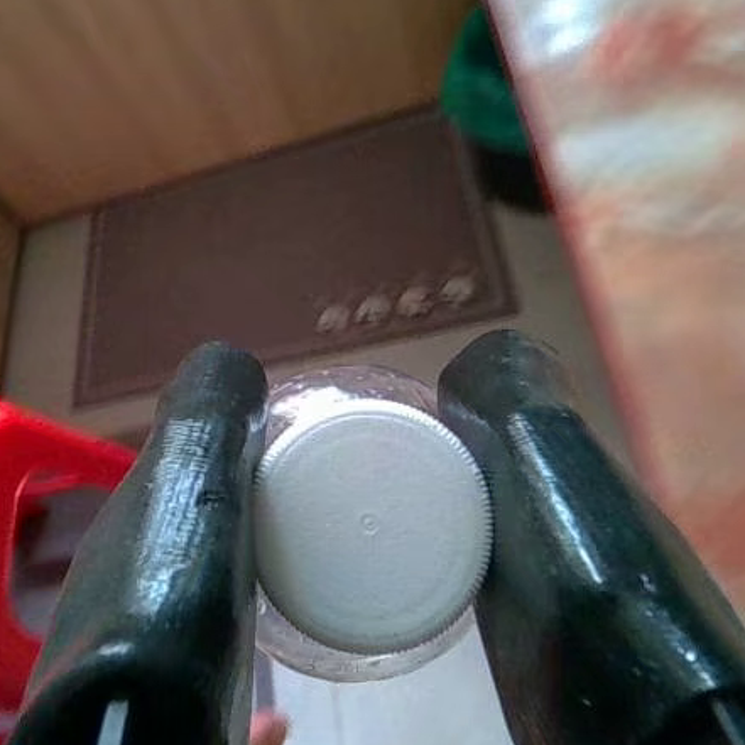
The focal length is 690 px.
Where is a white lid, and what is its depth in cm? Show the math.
Pixel: (372, 509)
Opposite edges: (372, 399), (372, 652)
Size in the image = 652 - 399 = 253 px
Physical size ≈ 2.7 cm
Distance = focal length × physical size / size in the image = 690 × 2.7 / 253 = 7.4 cm
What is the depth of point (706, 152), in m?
0.23
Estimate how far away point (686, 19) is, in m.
0.26
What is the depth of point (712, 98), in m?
0.24
